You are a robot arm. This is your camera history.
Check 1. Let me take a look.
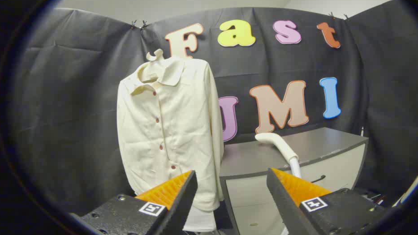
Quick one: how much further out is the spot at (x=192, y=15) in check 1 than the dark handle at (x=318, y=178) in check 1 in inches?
By about 19.4 in.
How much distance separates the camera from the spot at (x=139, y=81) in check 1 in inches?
I'd say 18.5 in.
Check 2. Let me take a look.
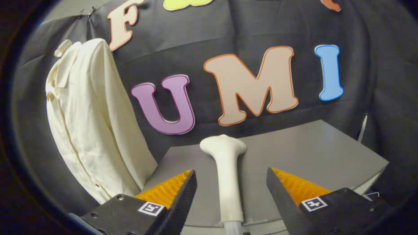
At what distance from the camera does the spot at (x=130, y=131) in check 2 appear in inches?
Roughly 11.8 in from the viewpoint.
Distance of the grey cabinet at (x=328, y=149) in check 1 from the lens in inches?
The depth is 13.1 in.
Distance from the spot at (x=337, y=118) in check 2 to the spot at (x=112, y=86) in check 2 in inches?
Approximately 34.0 in.
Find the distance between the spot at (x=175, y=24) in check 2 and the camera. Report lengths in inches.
18.1 in.
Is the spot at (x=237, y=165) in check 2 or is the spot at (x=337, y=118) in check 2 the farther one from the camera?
The farther one is the spot at (x=337, y=118) in check 2.
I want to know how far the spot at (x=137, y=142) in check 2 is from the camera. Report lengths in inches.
Close to 12.4 in.
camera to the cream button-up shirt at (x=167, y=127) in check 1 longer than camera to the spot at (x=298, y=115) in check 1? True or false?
false
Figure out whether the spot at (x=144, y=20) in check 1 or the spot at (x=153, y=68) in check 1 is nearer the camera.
The spot at (x=153, y=68) in check 1.
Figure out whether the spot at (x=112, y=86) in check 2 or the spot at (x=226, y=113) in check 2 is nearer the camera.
The spot at (x=112, y=86) in check 2 is closer.
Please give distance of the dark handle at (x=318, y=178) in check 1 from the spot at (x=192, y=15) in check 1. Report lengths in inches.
Roughly 50.4 in.
